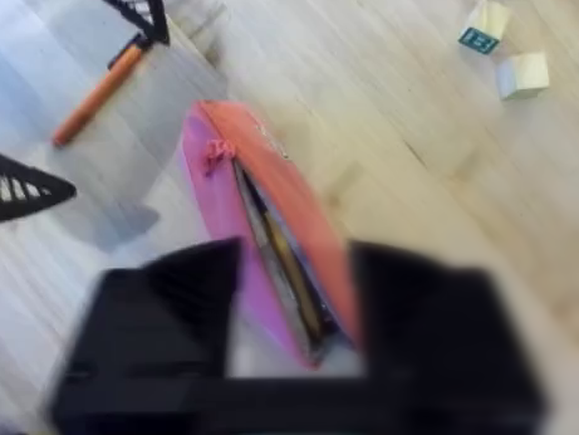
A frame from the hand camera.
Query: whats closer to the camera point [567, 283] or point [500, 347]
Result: Point [500, 347]
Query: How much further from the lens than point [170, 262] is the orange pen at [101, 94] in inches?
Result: 9.4 in
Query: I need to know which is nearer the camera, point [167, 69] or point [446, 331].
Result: Point [446, 331]
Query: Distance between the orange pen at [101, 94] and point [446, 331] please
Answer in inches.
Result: 14.8 in
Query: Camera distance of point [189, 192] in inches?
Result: 15.9 in
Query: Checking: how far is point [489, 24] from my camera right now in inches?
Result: 15.3 in
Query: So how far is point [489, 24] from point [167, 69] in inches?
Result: 11.1 in
